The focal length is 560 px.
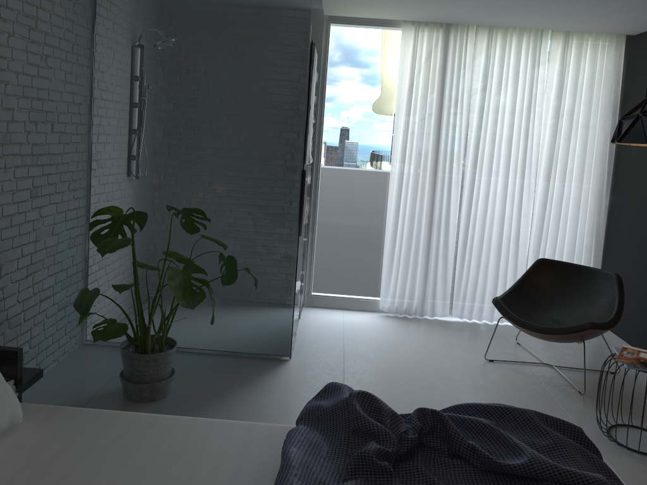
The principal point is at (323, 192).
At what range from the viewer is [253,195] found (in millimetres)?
3633

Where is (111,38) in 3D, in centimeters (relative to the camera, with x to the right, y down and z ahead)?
(-135, -98, 357)

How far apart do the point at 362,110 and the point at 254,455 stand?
340 cm

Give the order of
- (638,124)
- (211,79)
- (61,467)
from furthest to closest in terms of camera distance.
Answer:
1. (211,79)
2. (638,124)
3. (61,467)

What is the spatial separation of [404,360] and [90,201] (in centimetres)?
238

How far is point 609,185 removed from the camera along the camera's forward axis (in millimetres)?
4665

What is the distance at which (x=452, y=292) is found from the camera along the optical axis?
4799 millimetres

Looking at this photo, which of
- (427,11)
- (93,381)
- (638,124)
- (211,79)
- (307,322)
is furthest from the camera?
(307,322)

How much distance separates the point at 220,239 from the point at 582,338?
2409 mm

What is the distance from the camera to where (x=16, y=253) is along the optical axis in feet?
9.46

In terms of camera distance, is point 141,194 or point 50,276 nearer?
point 50,276

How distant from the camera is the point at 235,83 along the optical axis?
3568 mm

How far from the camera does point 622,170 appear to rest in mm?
4500

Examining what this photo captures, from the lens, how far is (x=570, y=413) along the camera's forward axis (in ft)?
10.6

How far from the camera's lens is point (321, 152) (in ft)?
15.9

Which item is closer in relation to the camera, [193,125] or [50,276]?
[50,276]

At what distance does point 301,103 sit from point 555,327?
216 centimetres

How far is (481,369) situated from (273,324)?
1443mm

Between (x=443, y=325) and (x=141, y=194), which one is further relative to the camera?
(x=443, y=325)

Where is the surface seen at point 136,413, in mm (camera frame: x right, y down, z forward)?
(-686, 811, 2044)

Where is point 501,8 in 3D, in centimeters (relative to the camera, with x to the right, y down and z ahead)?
(125, -130, 392)

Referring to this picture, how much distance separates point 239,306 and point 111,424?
1759mm

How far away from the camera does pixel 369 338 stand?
4242mm
